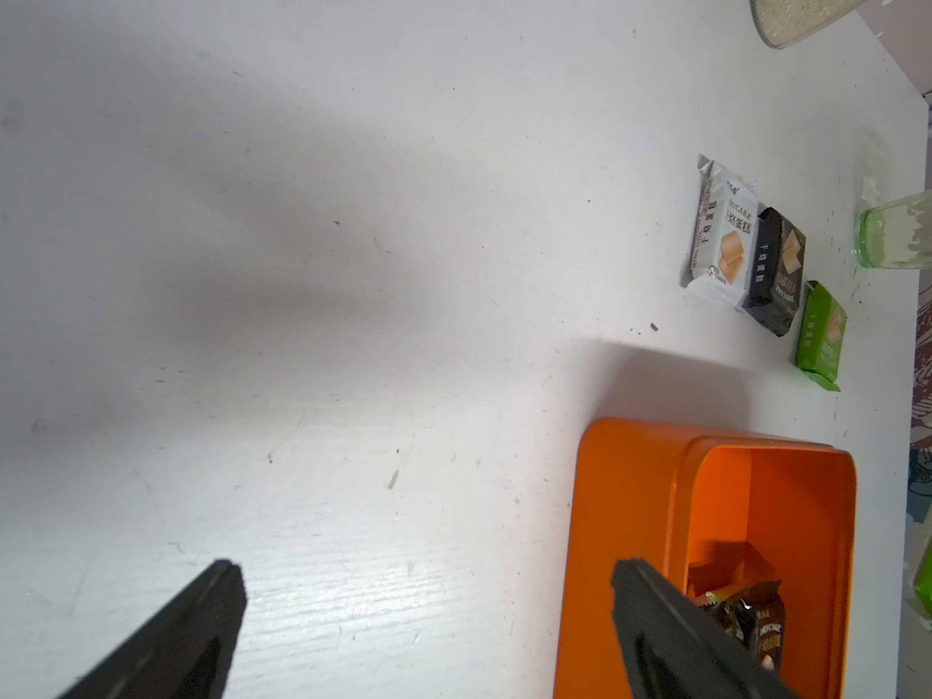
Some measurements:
**If the gripper moved a little to the left in this view, would it get closer to the white packet at (728,203)?**
no

**To remove the white packet at (728,203) from the shot by discarding one half, left or right, which half goes?**
right

**To get the green packet at (823,325) out of the picture by the longest sideways route, do I slide it left or right?**
left

**Which direction, right or left, do you sweep the green packet at (823,325) to get it farther from the gripper, as the camera sees it?**
right

